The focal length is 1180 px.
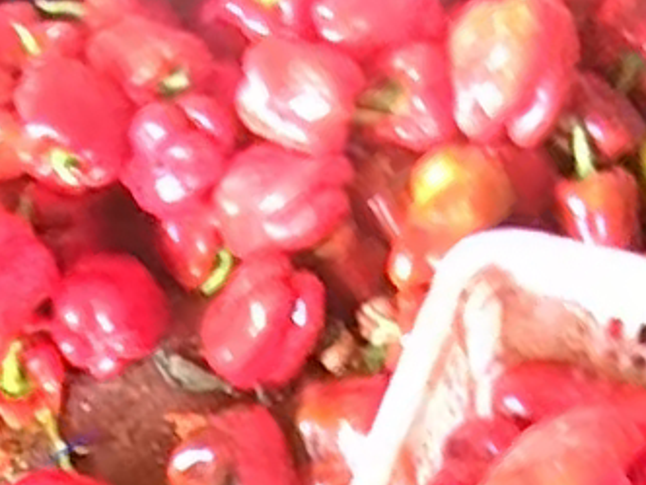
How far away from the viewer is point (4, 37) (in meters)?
1.10

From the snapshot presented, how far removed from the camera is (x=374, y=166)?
103.0 centimetres

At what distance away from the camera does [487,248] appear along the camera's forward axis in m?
0.60

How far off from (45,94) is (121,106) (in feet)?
0.21

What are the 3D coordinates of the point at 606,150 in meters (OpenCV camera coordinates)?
(0.241, -0.078, 1.003)

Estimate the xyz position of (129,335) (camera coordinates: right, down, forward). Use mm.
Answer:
(-165, 80, 1012)

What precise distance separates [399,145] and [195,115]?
176mm

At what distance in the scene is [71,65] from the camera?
40.76 inches

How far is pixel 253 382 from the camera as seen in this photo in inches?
37.73

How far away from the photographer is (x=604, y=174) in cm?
98.0

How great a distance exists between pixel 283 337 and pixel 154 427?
13.3cm

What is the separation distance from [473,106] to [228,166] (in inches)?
8.54

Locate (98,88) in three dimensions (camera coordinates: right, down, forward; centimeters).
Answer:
(-19.3, -13.1, 103.8)

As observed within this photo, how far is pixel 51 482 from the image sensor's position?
2.750ft

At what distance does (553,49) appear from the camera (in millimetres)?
951

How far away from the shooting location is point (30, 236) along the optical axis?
0.98 m

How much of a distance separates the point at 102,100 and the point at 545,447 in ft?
2.00

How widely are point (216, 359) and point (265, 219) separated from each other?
0.12 m
